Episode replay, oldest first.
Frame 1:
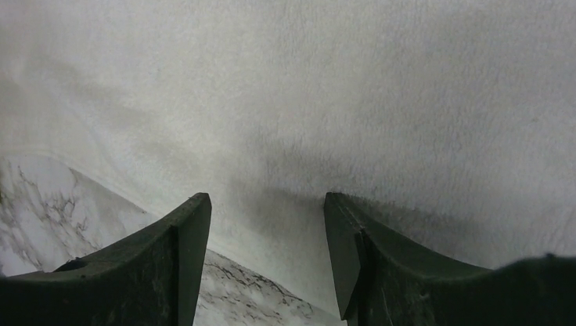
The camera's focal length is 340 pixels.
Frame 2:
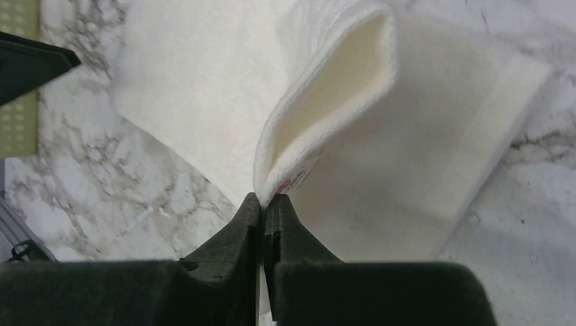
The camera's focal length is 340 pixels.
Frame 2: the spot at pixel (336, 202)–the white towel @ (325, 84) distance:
9 centimetres
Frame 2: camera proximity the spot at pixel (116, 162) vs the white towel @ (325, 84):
The white towel @ (325, 84)
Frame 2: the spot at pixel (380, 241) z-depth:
19 centimetres
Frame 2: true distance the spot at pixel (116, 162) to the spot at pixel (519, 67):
37 centimetres
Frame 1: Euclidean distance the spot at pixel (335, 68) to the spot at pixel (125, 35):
16 centimetres
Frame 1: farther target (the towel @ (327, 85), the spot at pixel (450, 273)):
The towel @ (327, 85)
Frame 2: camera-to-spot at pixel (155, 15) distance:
28 centimetres
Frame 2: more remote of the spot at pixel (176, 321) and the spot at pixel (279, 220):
The spot at pixel (279, 220)
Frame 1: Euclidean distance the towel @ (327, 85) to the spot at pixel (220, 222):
10 centimetres
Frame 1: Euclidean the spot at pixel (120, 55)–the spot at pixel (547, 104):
23 centimetres
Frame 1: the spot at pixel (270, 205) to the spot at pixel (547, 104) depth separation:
7 centimetres
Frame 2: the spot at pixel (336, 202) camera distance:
20 centimetres
